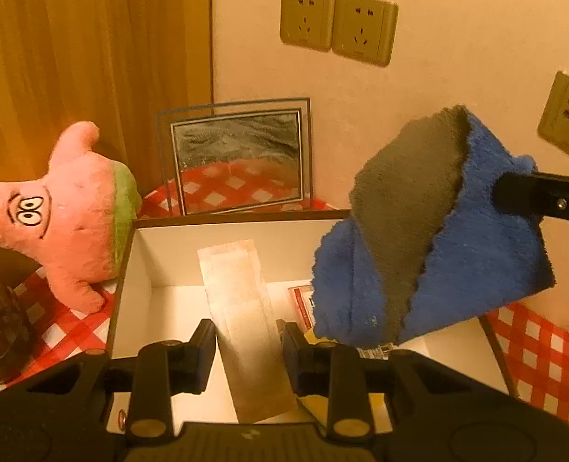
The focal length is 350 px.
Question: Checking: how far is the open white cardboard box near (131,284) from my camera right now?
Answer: 32.2 centimetres

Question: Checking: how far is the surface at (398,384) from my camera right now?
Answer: 8.0 centimetres

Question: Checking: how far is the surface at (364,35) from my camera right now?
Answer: 39.3 centimetres

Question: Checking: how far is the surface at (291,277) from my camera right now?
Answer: 44.0 centimetres

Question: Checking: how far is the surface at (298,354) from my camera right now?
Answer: 10.5 centimetres

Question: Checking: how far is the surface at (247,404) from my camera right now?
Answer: 13.8 centimetres

